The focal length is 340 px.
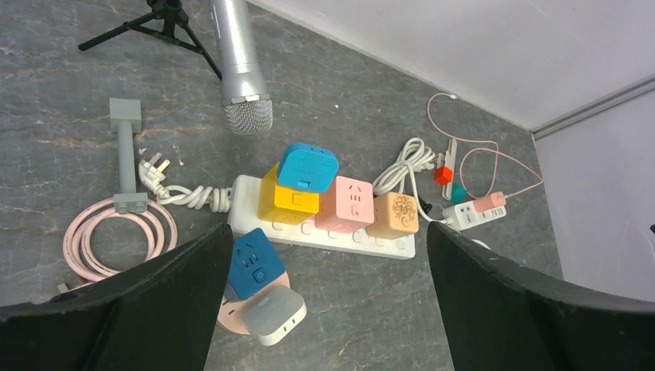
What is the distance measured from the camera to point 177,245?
0.412m

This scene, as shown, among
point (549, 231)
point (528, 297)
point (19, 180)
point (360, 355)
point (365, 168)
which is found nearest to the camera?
point (528, 297)

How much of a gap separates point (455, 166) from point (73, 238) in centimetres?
66.1

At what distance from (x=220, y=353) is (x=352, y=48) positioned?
578mm

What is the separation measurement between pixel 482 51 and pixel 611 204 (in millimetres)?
478

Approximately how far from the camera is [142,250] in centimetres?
39.3

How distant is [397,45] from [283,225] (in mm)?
466

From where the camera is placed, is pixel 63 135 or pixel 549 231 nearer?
pixel 63 135

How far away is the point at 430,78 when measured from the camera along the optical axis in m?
0.768

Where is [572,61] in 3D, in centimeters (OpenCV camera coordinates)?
(53.2, -26.9, 72.1)

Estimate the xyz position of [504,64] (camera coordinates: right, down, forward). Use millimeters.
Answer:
(388, -265, 733)

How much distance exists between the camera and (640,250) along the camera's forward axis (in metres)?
0.710

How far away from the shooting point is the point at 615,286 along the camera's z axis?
0.731m

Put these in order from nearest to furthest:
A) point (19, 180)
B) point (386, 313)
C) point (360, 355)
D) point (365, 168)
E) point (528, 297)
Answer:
point (528, 297) → point (19, 180) → point (360, 355) → point (386, 313) → point (365, 168)

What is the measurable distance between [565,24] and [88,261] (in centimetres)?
85.1

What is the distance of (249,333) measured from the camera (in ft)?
1.245

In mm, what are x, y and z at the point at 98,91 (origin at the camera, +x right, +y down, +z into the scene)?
(-287, -117, 424)

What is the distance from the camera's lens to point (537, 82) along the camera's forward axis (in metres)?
0.782

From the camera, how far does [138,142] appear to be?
16.85 inches

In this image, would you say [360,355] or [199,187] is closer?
[199,187]

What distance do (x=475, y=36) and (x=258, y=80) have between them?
0.541m

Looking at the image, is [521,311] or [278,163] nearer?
[521,311]

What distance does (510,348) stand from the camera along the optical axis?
0.079m
